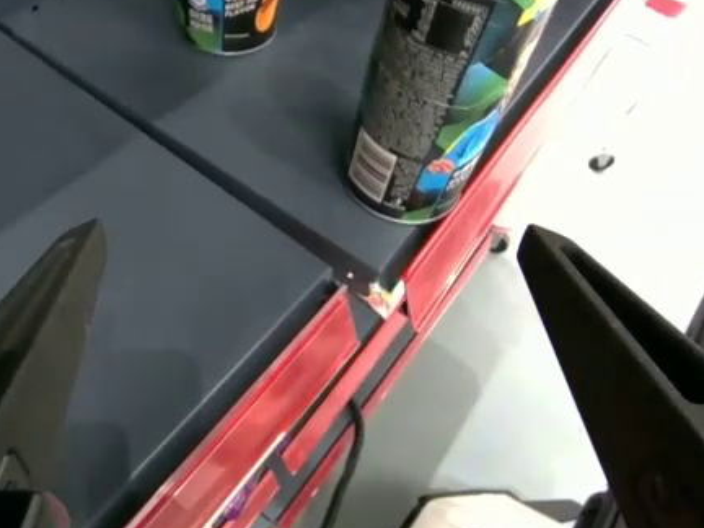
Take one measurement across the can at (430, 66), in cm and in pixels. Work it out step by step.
Real size ≈ 6.2 cm
Edge pixels: (376, 40), (506, 103)
Size in pixels = √((506 − 376)² + (103 − 40)²) = 144 px
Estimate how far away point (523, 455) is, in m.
1.138
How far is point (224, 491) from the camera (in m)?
0.234
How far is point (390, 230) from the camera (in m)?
0.283
